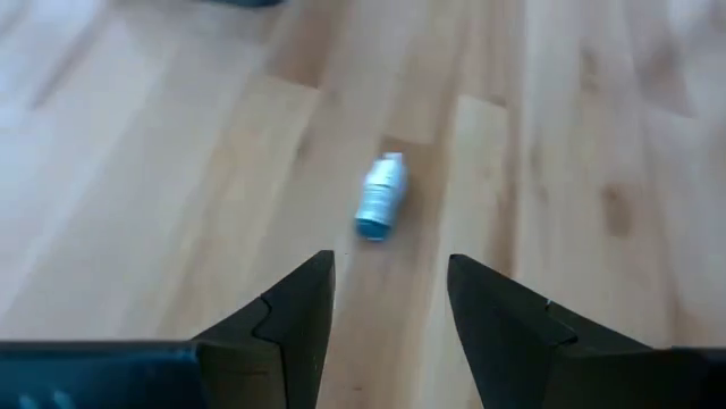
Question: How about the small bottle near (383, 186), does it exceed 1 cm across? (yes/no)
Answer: Yes

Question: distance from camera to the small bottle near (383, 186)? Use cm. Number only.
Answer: 19.1

